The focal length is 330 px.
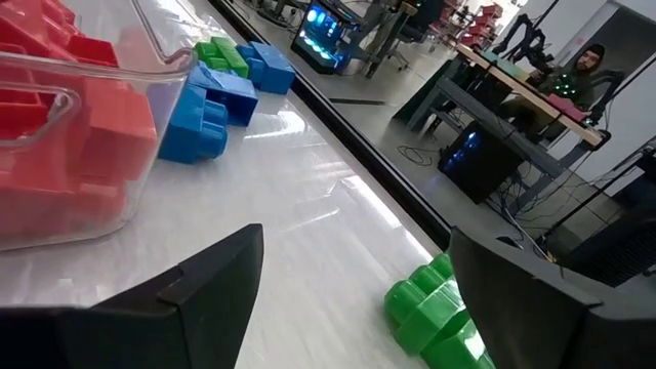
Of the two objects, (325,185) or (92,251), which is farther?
(325,185)

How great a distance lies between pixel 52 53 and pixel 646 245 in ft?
4.19

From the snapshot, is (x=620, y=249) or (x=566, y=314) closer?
(x=566, y=314)

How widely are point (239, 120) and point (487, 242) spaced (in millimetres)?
273

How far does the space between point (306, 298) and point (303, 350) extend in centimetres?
3.3

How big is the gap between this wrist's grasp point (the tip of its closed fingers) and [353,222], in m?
0.19

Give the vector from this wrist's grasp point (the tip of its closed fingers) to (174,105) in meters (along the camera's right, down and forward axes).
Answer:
(-0.080, -0.054, 0.040)

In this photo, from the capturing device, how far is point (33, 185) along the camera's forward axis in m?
0.14

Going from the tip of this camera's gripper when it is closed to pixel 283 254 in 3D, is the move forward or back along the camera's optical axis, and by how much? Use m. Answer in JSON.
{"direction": "forward", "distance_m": 0.123}

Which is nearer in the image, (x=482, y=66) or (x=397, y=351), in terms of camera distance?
(x=397, y=351)

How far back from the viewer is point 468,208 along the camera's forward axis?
100.34 inches

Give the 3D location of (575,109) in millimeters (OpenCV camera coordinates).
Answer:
(1858, -551, 2446)

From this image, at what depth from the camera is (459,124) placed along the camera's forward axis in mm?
2991

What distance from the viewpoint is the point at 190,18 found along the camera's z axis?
461 mm

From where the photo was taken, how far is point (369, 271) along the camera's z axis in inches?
10.23

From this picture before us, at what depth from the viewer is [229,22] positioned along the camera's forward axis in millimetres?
517

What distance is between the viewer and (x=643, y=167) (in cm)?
235.0

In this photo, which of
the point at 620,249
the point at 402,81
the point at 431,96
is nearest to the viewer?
the point at 620,249

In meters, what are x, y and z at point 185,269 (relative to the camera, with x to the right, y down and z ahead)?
(-0.030, 0.018, 0.070)

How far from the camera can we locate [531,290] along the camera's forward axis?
70mm

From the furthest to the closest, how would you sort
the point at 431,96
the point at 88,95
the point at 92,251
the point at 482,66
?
1. the point at 431,96
2. the point at 482,66
3. the point at 92,251
4. the point at 88,95

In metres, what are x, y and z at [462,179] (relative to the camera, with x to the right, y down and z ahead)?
(1.132, -0.025, 2.752)

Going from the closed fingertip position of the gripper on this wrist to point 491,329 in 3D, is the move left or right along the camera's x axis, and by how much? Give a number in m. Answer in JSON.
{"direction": "right", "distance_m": 0.032}

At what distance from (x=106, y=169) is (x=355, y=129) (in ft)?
0.94

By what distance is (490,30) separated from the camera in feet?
12.33

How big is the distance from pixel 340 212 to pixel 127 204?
0.17 meters

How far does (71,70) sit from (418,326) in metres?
0.22
